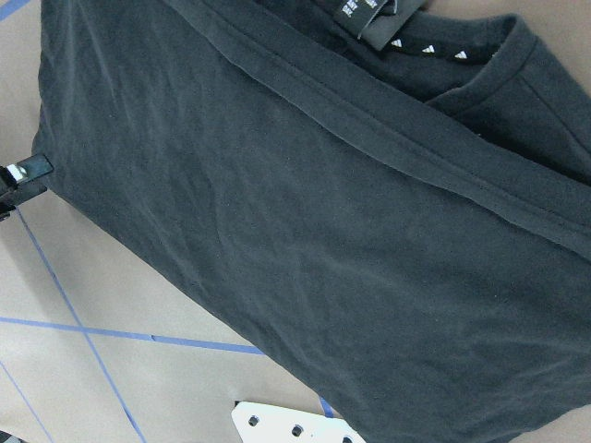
### Is pixel (x=267, y=137) in front of pixel (x=85, y=362), as seen from the camera? Write 1 for yes and 0 for no.
1

### How far from the camera would you say pixel (x=90, y=33) is? Give it in inches. Number only.
14.5

### From where the camera is, is pixel (x=15, y=418) the more distant one compared to pixel (x=517, y=353)? Write 1 for yes and 0 for no.
1

### Who is nearer to the camera, pixel (x=473, y=99) or pixel (x=219, y=233)?
pixel (x=473, y=99)

### how far apart pixel (x=219, y=233) and pixel (x=85, y=362)
Give it in inches. Number only.
17.5

